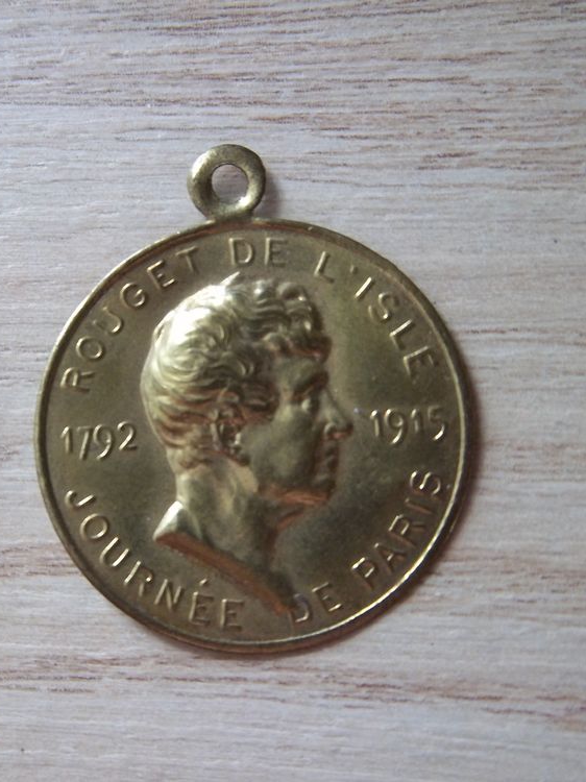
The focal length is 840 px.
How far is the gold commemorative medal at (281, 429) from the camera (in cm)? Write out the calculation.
Opposite edges: (390, 261), (116, 606)
True span ~ 2.9 cm
Apparent span = sqrt((390 - 116)**2 + (606 - 261)**2) = 441 px
Depth = focal length * true span / apparent span = 840 * 2.9 / 441 = 5.5 cm
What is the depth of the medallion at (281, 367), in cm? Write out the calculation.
Opposite edges: (389, 261), (115, 606)
True span ~ 2.9 cm
Apparent span = sqrt((389 - 115)**2 + (606 - 261)**2) = 441 px
Depth = focal length * true span / apparent span = 840 * 2.9 / 441 = 5.5 cm
